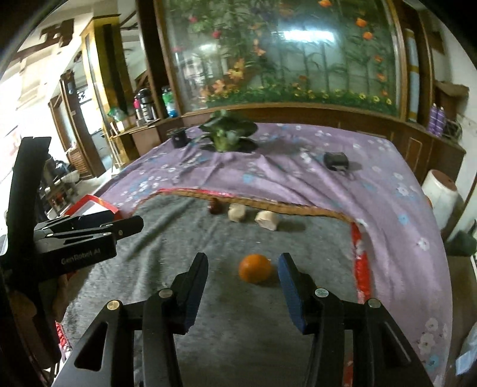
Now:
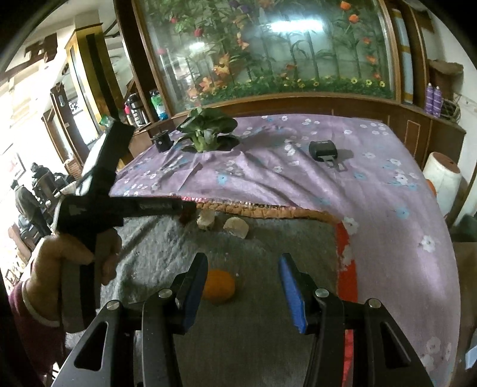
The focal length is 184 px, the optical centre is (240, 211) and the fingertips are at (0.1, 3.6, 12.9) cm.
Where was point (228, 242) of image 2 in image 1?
[258, 233]
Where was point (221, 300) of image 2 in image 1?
[260, 281]
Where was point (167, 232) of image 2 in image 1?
[195, 221]
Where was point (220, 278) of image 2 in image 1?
[261, 261]
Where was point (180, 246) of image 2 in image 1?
[212, 235]
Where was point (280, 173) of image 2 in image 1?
[299, 177]
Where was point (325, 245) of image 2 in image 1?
[343, 239]
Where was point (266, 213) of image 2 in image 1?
[291, 210]
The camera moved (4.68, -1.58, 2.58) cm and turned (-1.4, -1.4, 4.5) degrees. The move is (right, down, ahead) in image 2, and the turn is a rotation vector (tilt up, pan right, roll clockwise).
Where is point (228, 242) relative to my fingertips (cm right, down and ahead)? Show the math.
Match in image 1: (258, 233)
Lens distortion: small
Corrected for the turn = (258, 233) rotated by (1.4, 1.4, -4.5) degrees = (264, 227)
Parallax in x = 264 - 228 = 36 px
Pixels from centre = 264 - 240 = 24 px
Depth = (focal length * move right - pixels from centre * move ahead) / parallax = (184 * 4.68 - 24 * 2.58) / 36 = (861.12 - 61.92) / 36 = 799.2 / 36 = 22.2 cm
Right of the camera = (x - centre x) * depth / focal length = (228 - 240) * 22.2 / 184 = -1.4 cm
Down from the camera = (y - centre y) * depth / focal length = (242 - 211) * 22.2 / 184 = 3.7 cm
Offset = (right, down, depth) - fingertips = (-1.4, 3.7, 22.2) - (0.1, 3.6, 12.9) = (-1.5, 0.1, 9.3) cm
Would the fingertips close on that exact spot? no
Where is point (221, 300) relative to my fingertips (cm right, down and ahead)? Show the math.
Match in image 1: (260, 281)
Lens distortion: small
Corrected for the turn = (260, 281) rotated by (1.4, 1.4, -4.5) degrees = (270, 274)
Parallax in x = 270 - 221 = 49 px
Pixels from centre = 270 - 240 = 30 px
Depth = (focal length * move right - pixels from centre * move ahead) / parallax = (184 * 4.68 - 30 * 2.58) / 49 = (861.12 - 77.4) / 49 = 783.72 / 49 = 16.0 cm
Right of the camera ~ -1.8 cm
Down from the camera ~ 8.5 cm
Offset = (right, down, depth) - fingertips = (-1.8, 8.5, 16.0) - (0.1, 3.6, 12.9) = (-1.9, 4.9, 3.1) cm
Would the fingertips close on that exact spot? no
